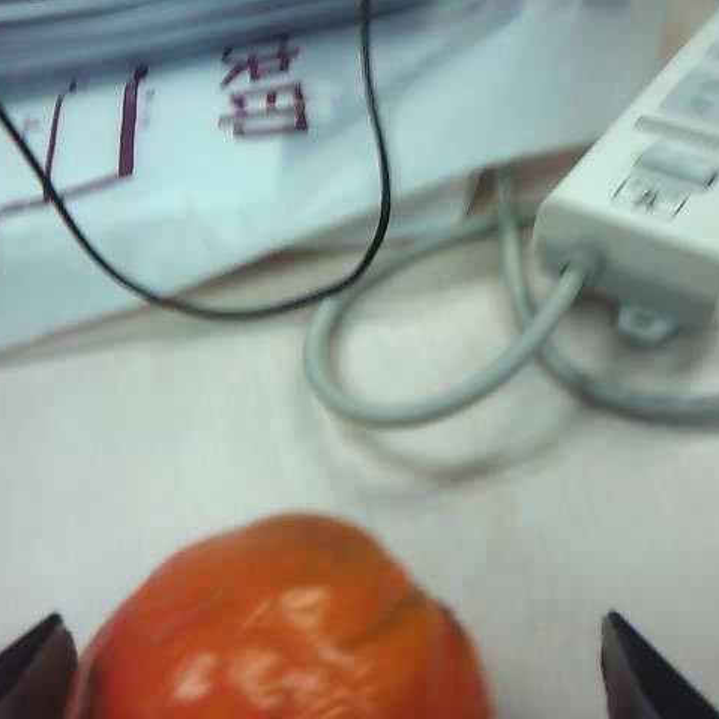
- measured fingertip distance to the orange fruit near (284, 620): 2 cm
